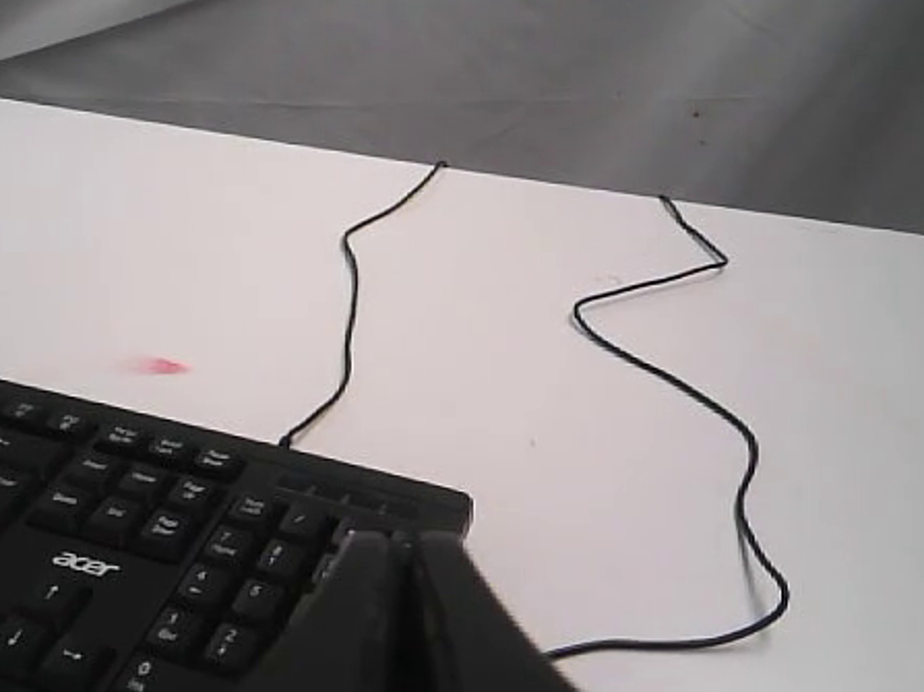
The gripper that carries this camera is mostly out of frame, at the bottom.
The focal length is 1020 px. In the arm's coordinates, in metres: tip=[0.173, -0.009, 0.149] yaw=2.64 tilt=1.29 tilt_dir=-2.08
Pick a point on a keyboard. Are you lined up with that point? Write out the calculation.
Keyboard: pixel (40, 573)
Going straight down, the gripper lands: below the image
Gap right in the image ~ -0.106 m
Gap up in the image ~ 0.153 m
Image right, in the arm's axes = (cos(yaw), sin(yaw)) = (cos(2.64), sin(2.64)) = (-0.877, 0.481)
Image up, in the arm's axes = (-sin(yaw), cos(yaw)) = (-0.481, -0.877)
Move = gap right * image right + gap up * image up = -0.106 * (-0.877, 0.481) + 0.153 * (-0.481, -0.877) = (0.019, -0.185) m
Goal = tip + move = (0.173, -0.009) + (0.019, -0.185) = (0.192, -0.194) m
Length of the move = sqrt(0.019**2 + (-0.185)**2) = 0.186 m
Lined up (within 0.02 m)? 0.186 >= 0.02, so no
